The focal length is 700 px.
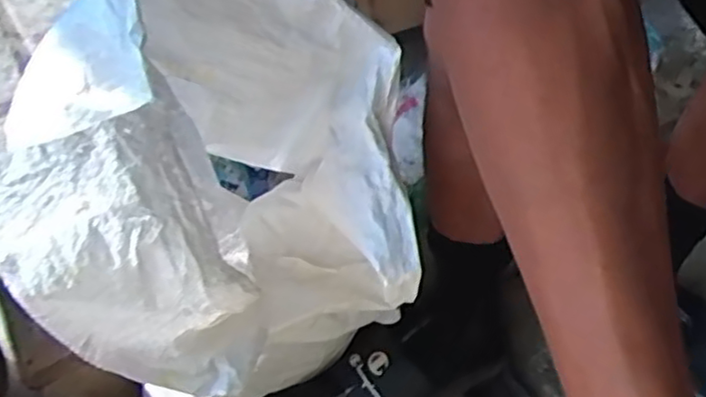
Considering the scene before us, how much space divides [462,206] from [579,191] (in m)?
0.36

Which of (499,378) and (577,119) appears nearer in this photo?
(577,119)

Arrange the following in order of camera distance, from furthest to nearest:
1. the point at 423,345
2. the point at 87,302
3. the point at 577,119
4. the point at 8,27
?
the point at 8,27 > the point at 423,345 > the point at 87,302 > the point at 577,119

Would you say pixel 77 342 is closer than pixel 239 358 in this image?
Yes

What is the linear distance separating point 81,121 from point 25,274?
0.14 metres

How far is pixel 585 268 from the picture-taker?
25.4 cm

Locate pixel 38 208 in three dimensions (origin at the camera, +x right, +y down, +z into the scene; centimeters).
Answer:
(-16.3, 0.5, 37.7)

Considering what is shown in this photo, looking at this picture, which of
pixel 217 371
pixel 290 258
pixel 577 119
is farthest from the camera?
pixel 290 258

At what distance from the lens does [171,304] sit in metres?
0.43

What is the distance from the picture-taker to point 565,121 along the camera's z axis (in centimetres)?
25.6

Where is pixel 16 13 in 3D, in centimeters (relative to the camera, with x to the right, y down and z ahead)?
(-65.6, -36.4, 142.8)

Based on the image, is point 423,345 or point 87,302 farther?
point 423,345

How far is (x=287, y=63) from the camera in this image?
0.52m

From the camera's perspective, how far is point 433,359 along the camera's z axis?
765mm

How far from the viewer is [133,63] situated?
454mm

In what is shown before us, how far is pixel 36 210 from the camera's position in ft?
1.24

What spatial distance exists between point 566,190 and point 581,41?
2.28 inches

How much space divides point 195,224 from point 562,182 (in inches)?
9.15

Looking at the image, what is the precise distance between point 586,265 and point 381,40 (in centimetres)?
29.7

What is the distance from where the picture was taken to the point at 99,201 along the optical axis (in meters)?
0.38

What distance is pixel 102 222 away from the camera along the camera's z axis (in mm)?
384

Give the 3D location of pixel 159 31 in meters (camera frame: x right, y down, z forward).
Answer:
(-0.130, -0.113, 0.485)

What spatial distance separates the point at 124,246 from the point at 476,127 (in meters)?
0.21
